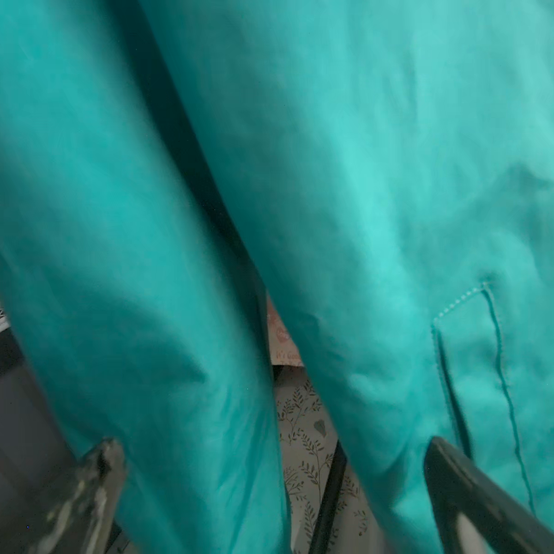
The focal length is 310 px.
To bring the tool in line with the teal jacket, nudge it right.
The forward distance from the fingertips along the approach axis to the teal jacket is 23 mm.
In the wrist camera image, the vertical offset of the teal jacket from the gripper's pointing line is 75 mm up.
